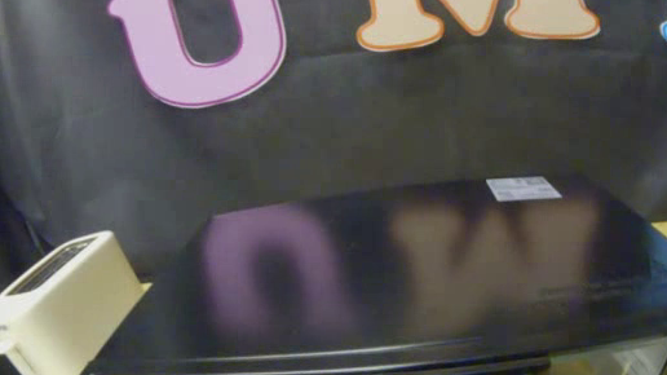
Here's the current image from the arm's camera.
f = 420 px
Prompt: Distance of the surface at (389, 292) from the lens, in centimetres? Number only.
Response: 19.3

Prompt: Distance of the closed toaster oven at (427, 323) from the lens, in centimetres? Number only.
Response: 16.3

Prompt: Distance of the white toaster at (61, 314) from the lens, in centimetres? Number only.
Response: 40.4

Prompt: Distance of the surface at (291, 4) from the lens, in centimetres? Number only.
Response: 58.4

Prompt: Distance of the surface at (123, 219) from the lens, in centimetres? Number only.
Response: 75.1

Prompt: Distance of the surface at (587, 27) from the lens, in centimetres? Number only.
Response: 53.4

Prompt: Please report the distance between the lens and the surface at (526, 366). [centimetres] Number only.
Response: 13.1

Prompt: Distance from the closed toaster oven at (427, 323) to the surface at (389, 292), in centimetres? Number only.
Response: 3.3

